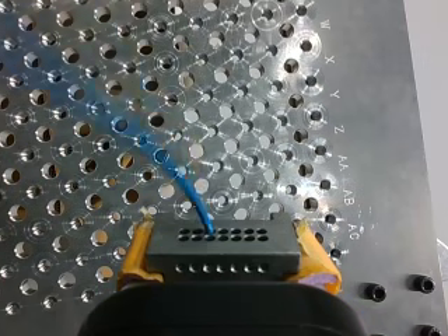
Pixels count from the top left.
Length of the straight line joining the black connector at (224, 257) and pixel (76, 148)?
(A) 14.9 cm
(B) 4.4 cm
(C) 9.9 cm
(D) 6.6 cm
A
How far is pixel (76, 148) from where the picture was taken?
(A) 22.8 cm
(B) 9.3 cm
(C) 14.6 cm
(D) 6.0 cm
A
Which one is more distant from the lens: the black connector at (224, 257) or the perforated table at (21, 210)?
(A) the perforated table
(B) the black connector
A
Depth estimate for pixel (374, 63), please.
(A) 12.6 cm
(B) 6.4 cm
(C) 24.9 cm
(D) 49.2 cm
C
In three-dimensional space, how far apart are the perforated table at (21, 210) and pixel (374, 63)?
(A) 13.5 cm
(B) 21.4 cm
B
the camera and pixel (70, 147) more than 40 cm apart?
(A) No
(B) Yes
A
